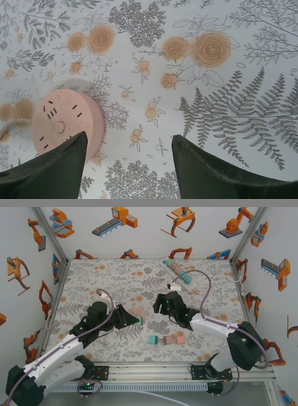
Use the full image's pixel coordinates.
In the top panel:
**How far to the side of the end effector does the socket at pixel <65, 125> lie?
[A] left: 8.3 cm [B] right: 8.3 cm**
A

**how much further forward from the gripper tips to the socket at pixel <65, 125>
[A] 7.5 cm [B] 1.7 cm [C] 0.8 cm [D] 3.6 cm**
A

